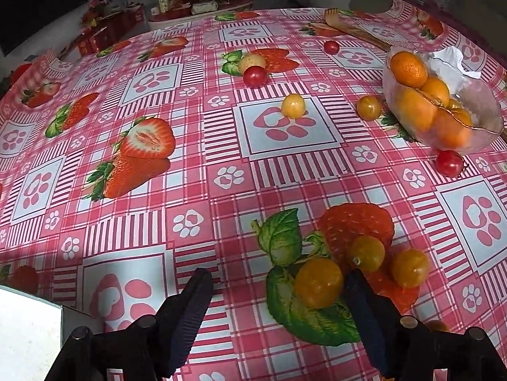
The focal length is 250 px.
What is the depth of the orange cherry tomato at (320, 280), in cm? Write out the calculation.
Actual size ≈ 2.3 cm
Edges: (302, 302), (336, 263)
Apparent size = √((336 - 302)² + (302 - 263)²) = 52 px
Depth = focal length · actual size / apparent size = 250 · 2.3 / 52 = 11.1 cm
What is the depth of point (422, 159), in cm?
17.0
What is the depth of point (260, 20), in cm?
34.3
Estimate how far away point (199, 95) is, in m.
0.212
